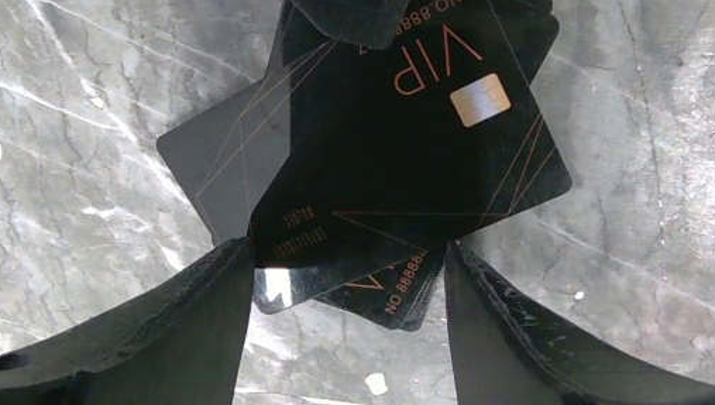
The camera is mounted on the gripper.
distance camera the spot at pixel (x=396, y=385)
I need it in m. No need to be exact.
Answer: 0.17 m or so.
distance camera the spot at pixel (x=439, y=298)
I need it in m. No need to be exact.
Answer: 0.16 m or so.
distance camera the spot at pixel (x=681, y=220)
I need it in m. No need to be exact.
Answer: 0.14 m or so.
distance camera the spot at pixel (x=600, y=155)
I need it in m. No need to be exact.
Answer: 0.14 m or so.
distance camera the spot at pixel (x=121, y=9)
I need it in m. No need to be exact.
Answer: 0.14 m or so.
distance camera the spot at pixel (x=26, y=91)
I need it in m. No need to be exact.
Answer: 0.16 m or so.
